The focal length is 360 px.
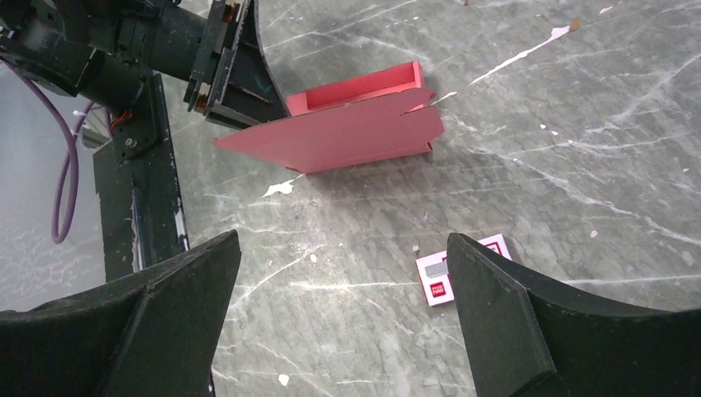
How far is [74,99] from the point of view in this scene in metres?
0.539

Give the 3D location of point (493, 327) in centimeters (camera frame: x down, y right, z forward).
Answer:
(3.6, 3.8, 10.0)

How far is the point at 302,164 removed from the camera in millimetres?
329

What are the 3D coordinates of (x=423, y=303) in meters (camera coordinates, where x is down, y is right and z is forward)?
(0.085, 0.053, 0.287)

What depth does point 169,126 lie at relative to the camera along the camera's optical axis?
457mm

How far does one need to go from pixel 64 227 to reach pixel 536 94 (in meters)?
0.567

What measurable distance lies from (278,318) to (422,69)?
0.893ft

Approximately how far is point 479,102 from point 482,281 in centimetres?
24.8

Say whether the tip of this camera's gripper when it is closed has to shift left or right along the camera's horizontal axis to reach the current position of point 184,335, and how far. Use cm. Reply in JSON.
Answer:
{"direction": "left", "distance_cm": 4.4}

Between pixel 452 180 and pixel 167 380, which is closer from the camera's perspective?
pixel 167 380

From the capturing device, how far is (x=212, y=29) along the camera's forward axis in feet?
0.944

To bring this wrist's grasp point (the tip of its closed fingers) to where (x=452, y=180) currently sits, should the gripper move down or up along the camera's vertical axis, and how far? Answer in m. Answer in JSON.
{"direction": "up", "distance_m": 0.032}

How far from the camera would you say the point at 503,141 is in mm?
301

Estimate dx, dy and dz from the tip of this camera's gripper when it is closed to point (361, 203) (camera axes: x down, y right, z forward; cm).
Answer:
(-1.3, 1.0, 18.2)

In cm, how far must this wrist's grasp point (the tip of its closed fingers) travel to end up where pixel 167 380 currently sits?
7.7

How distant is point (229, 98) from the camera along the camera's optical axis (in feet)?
0.999

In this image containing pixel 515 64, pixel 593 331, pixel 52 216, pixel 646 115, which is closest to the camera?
pixel 593 331

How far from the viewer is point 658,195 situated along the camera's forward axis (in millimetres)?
252

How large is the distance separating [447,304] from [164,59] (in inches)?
11.81

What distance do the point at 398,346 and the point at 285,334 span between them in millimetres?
103

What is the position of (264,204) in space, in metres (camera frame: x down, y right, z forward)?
(0.008, -0.094, 0.368)

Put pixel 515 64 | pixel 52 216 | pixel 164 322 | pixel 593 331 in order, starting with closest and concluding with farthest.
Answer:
pixel 593 331, pixel 164 322, pixel 515 64, pixel 52 216

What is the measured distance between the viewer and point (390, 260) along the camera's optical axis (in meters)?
0.306

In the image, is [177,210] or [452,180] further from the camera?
[177,210]

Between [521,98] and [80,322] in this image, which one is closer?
[80,322]

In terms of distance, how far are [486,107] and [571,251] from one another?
13.7 cm

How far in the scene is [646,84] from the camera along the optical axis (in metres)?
0.275
